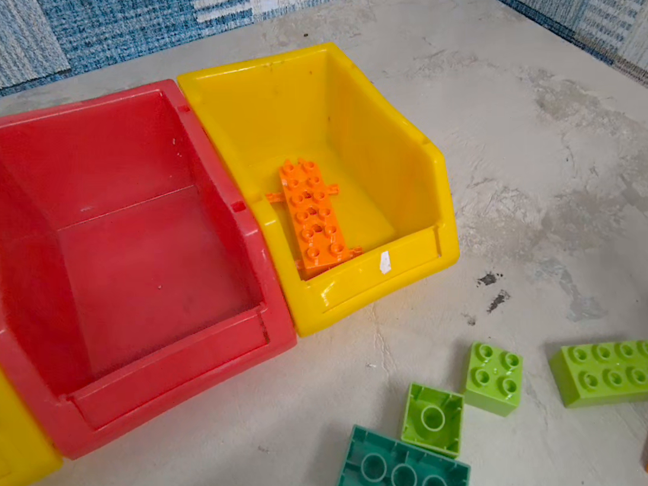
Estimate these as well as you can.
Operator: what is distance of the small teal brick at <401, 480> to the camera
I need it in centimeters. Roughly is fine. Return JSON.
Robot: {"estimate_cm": 21}
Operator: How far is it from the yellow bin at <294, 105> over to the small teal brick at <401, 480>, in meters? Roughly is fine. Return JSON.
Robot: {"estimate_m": 0.26}
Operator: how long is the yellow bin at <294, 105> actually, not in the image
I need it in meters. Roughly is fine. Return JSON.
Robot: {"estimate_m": 0.18}
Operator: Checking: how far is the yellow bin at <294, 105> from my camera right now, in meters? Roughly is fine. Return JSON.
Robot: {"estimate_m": 0.31}
